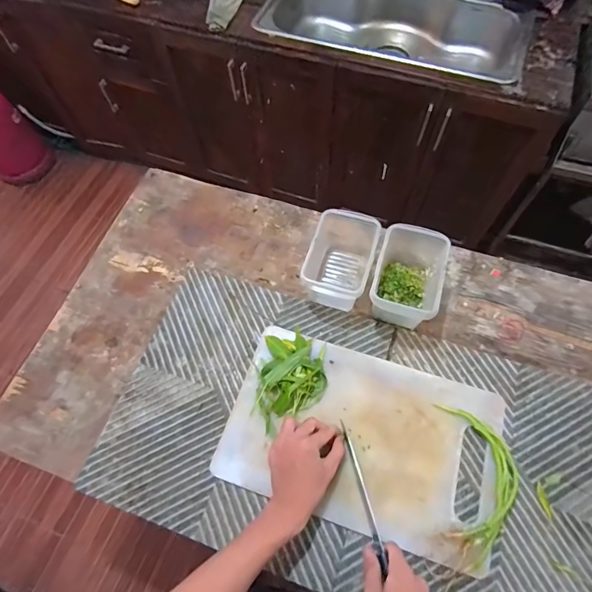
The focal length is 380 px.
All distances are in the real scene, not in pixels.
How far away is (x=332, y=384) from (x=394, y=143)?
1.09 metres

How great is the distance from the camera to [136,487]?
0.57 meters

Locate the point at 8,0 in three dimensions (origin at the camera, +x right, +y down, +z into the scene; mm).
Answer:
(-1161, -1192, 1550)

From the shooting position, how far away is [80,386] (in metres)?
0.65

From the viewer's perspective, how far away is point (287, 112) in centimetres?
144.8

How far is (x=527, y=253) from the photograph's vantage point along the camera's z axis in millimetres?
1698

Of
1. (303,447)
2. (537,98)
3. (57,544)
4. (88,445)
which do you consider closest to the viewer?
(303,447)

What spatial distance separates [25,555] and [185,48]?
1.94 meters

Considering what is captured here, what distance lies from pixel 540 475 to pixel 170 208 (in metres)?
0.80

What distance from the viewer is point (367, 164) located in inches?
59.82

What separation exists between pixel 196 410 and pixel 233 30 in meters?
1.22

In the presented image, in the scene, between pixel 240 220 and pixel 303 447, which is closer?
pixel 303 447

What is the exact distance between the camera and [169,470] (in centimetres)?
57.8

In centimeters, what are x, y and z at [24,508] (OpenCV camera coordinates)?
(-97.0, 76.1, 137.2)

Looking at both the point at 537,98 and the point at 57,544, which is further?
the point at 57,544

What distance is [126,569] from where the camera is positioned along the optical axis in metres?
1.30

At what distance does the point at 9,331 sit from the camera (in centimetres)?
168.4

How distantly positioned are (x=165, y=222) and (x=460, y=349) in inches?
24.19

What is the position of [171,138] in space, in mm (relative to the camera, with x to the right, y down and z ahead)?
(-626, -791, 1934)

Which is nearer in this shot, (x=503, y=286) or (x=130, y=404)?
(x=130, y=404)

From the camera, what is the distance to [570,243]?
70.43 inches

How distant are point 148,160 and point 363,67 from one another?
4.153 ft

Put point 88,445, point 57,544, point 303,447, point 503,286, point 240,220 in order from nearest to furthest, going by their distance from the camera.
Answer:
point 303,447
point 88,445
point 503,286
point 240,220
point 57,544
